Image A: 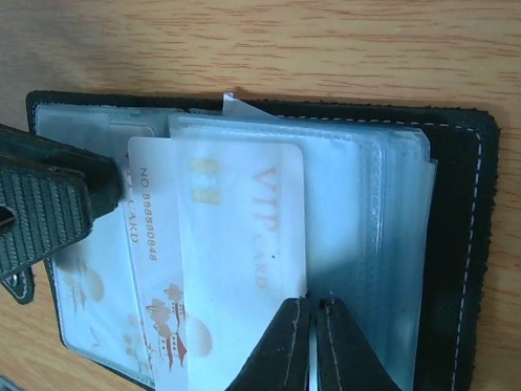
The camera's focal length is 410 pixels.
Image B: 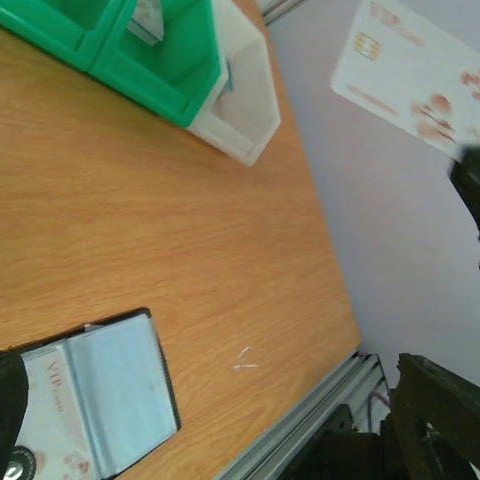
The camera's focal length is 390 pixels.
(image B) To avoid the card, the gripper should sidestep left.
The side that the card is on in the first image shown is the left.
